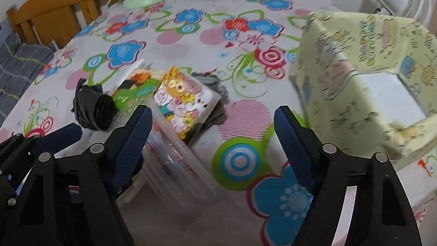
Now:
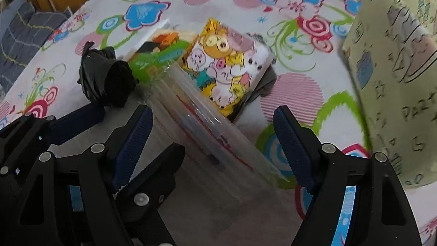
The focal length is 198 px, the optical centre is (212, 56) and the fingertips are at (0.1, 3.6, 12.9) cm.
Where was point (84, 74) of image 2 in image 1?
[78, 103]
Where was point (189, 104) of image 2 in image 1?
[156, 127]
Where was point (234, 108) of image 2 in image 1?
[187, 135]
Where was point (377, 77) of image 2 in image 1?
[313, 96]
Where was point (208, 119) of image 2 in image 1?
[170, 140]
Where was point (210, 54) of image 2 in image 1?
[171, 93]
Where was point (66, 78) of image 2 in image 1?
[60, 110]
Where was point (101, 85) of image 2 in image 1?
[90, 113]
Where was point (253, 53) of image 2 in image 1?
[201, 95]
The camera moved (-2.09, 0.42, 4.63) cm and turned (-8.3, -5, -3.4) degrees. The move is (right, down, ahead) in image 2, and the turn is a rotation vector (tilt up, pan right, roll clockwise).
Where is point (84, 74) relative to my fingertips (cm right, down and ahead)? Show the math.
Same point in image 1: (78, 103)
Lens distortion: too large to triangulate
Depth ≈ 14.4 cm
Right of the camera ≈ -11.0 cm
Down from the camera ≈ 1.5 cm
Offset = (right, down, depth) - fingertips = (-11.0, 1.5, 14.4) - (0.1, 3.6, 12.9) = (-11.1, -2.1, 1.5) cm
Would the fingertips close on that exact spot? no
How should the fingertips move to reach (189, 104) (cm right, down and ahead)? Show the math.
Same point in image 1: (156, 127)
Lens distortion: too large to triangulate
Depth ≈ 11.1 cm
Right of the camera = (x - centre x) * depth / focal length = (189 - 212) * 11.1 / 198 = -1.3 cm
Down from the camera = (y - centre y) * depth / focal length = (104 - 56) * 11.1 / 198 = 2.7 cm
Offset = (right, down, depth) - fingertips = (-1.3, 2.7, 11.1) - (0.1, 3.6, 12.9) = (-1.4, -0.9, -1.8) cm
Would the fingertips close on that exact spot? maybe
